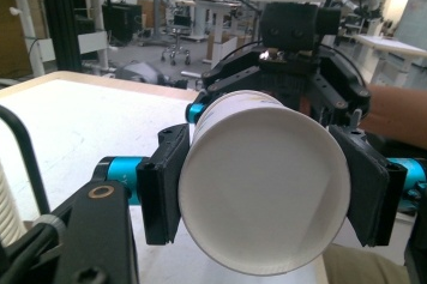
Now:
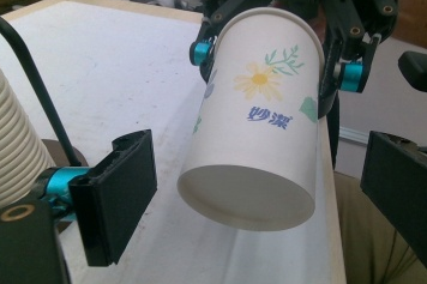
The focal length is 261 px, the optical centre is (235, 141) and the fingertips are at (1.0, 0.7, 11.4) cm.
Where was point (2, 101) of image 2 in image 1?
out of view
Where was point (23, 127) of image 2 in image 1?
[9, 212]
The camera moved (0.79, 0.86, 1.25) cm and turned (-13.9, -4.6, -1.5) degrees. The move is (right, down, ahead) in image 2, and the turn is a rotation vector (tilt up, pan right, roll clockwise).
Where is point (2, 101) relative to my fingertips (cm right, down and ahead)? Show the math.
Match in image 1: out of view, so can't triangulate
Estimated depth: about 14.8 cm
Right of the camera = (x - centre x) * depth / focal length = (2 - 235) * 14.8 / 261 = -13.2 cm
Down from the camera = (y - centre y) * depth / focal length = (101 - 141) * 14.8 / 261 = -2.3 cm
From the fingertips = (right, down, depth) - fingertips = (-13.2, -2.3, 14.8) - (1.0, 0.7, 11.4) = (-14.2, -3.0, 3.4) cm
Between the fingers? no
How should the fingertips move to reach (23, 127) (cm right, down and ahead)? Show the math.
Match in image 1: (9, 212)
Lens distortion: small
Corrected for the turn = (9, 212) rotated by (13.9, 4.6, 1.5) degrees = (49, 140)
Disparity in x = 49 - 23 = 26 px
Pixels from centre = 49 - 235 = -186 px
Depth = (focal length * move right - pixels from centre * move ahead) / disparity = (261 * 0.79 - (-186) * 1.25) / 26 = (206.19 - (-232.5)) / 26 = 438.69 / 26 = 16.9 cm
Right of the camera: about -13.9 cm
Down from the camera: about -0.9 cm
From the fingertips = (right, down, depth) - fingertips = (-13.9, -0.9, 16.9) - (1.0, 0.7, 11.4) = (-14.9, -1.6, 5.5) cm
Between the fingers? no
